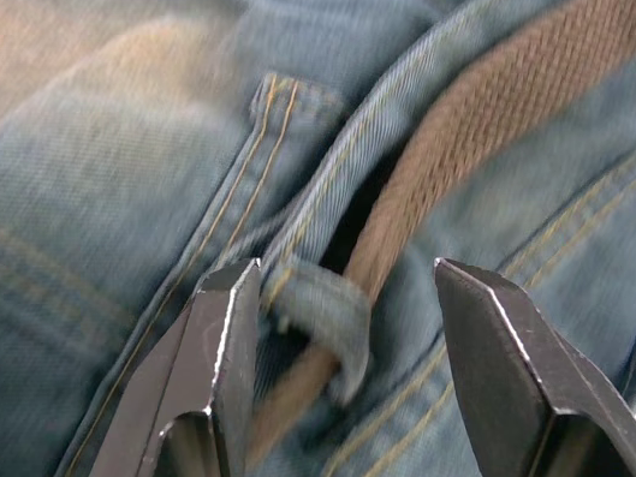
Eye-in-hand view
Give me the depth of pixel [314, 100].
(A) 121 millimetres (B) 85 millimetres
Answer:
(A) 121 millimetres
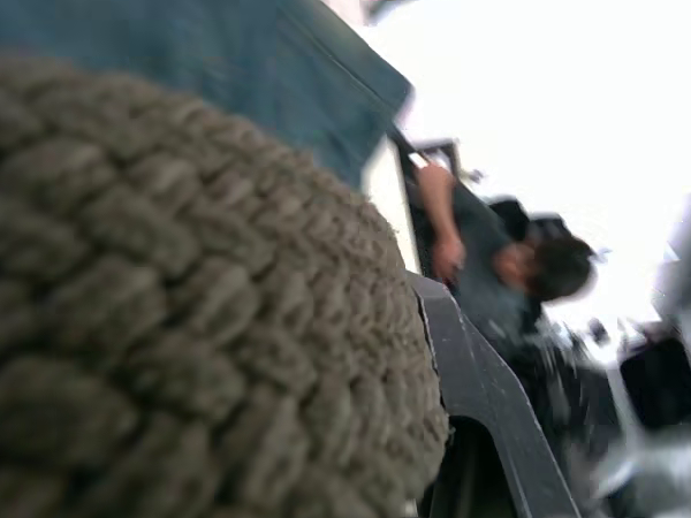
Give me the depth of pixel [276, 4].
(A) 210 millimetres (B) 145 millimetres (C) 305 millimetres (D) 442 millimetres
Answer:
(C) 305 millimetres
